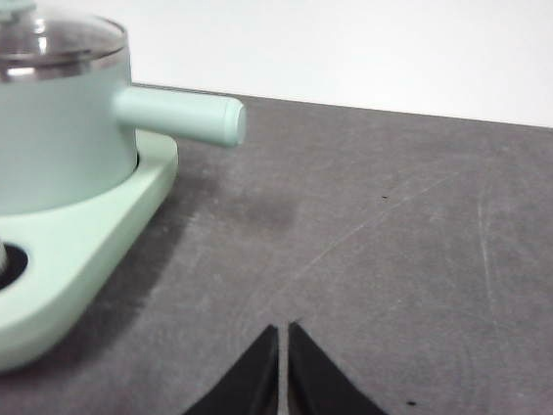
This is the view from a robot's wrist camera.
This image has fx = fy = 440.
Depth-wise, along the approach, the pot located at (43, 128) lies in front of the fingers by 157 mm.
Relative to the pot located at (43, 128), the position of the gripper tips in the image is lower.
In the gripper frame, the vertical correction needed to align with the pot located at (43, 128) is 36 mm up.
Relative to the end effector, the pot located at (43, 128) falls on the left.
